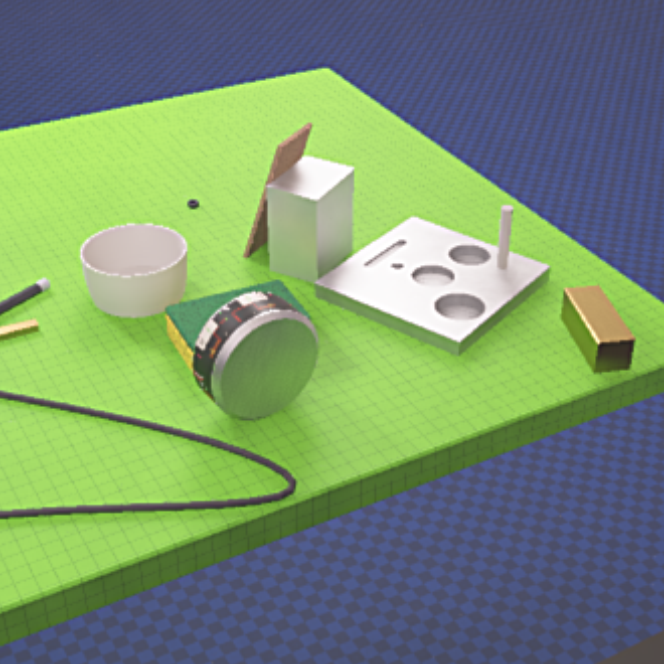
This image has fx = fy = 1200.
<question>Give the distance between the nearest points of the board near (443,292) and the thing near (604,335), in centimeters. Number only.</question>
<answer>3.6</answer>
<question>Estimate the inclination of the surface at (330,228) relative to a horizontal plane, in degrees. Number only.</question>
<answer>90</answer>
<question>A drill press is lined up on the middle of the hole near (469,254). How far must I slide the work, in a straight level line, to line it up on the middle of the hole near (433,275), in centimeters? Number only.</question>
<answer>4.7</answer>
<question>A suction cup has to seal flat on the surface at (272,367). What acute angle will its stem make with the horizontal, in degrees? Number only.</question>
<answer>0</answer>
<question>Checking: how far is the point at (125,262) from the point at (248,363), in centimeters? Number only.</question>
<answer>24.3</answer>
